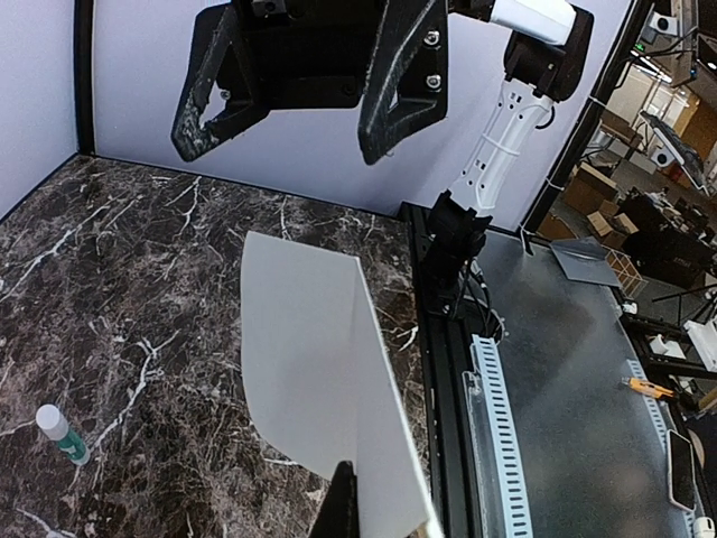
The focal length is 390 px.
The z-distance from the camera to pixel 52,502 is 239 mm.
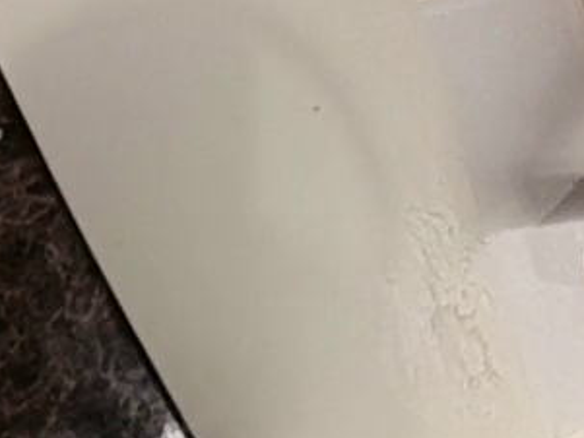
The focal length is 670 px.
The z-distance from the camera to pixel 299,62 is 130 mm.
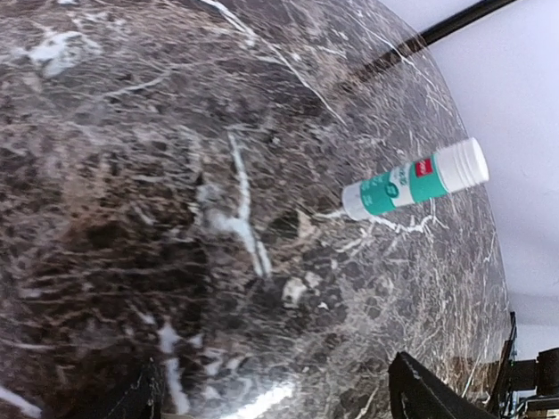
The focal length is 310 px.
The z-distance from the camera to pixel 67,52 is 98 mm.
